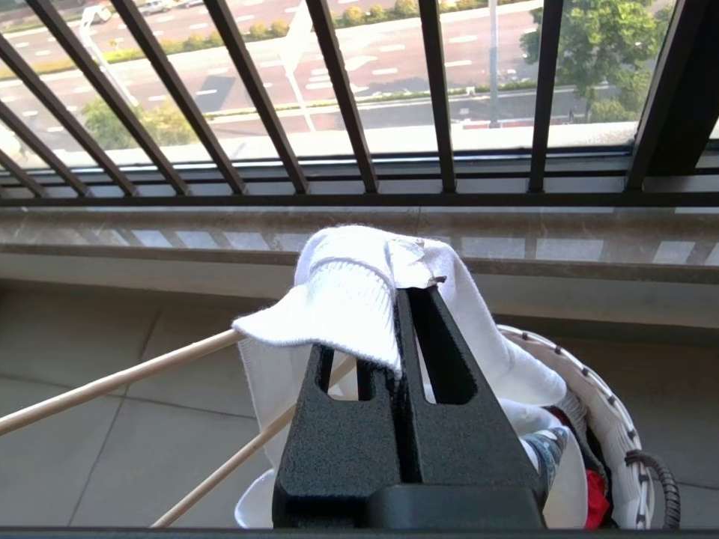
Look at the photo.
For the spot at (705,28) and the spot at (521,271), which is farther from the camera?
the spot at (521,271)
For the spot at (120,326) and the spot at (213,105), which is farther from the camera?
the spot at (120,326)
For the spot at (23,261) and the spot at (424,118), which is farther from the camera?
the spot at (23,261)
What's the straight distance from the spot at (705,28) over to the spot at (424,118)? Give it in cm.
about 36.5 cm
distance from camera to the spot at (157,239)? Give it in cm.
about 99.0 cm
